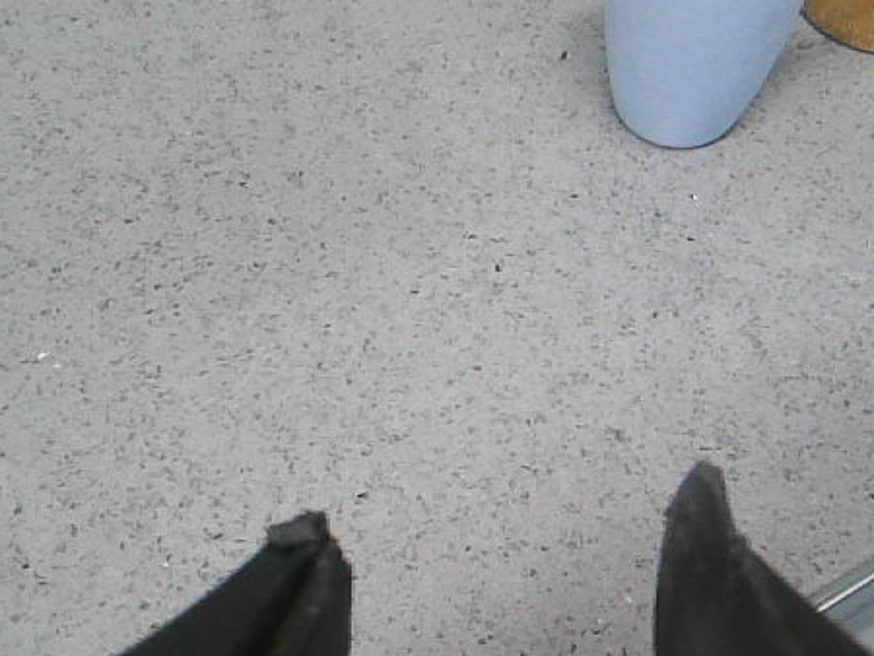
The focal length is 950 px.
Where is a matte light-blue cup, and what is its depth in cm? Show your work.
Pixel: (700, 14)
Endpoints: (606, 46), (781, 46)
Span in pixels = 781 - 606 = 175 px
Physical span ≈ 6.5 cm
Depth = focal length × physical span / span in pixels = 950 × 6.5 / 175 = 35.3 cm
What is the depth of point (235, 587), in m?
0.096
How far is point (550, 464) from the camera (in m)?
0.323
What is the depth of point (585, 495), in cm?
31.8
